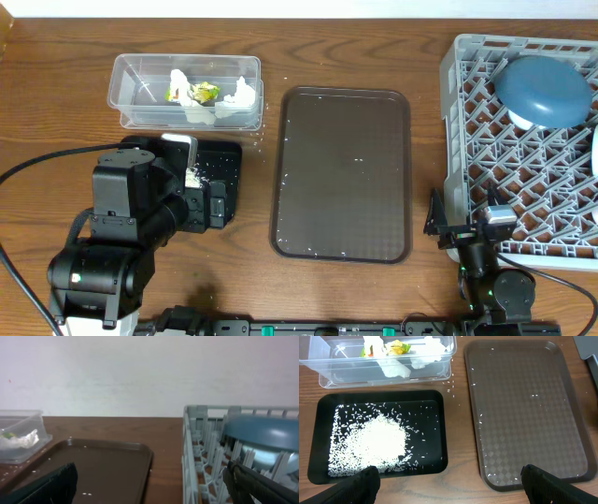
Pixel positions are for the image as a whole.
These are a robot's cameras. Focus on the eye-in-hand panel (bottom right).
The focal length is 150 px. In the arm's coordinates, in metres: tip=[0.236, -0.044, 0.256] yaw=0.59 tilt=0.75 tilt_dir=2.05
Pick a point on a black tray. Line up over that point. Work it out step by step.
Black tray: at (435, 401)
Spot straight below the gripper: (436, 467)
Offset right in the image ≈ -0.009 m
Offset up in the image ≈ 0.160 m
Image right, in the arm's axes = (cos(yaw), sin(yaw)) = (cos(0.59), sin(0.59)) = (0.831, 0.556)
Image up, in the arm's axes = (-sin(yaw), cos(yaw)) = (-0.556, 0.831)
Move = offset right × image right + offset up × image up = -0.009 × (0.831, 0.556) + 0.160 × (-0.556, 0.831) = (-0.096, 0.128) m
Goal = tip + move = (0.236, -0.044) + (-0.096, 0.128) = (0.140, 0.084) m
Distance to move = √((-0.096)² + 0.128²) = 0.160 m
Lined up before the move (within 0.02 m)? 0.160 ≥ 0.02, so no
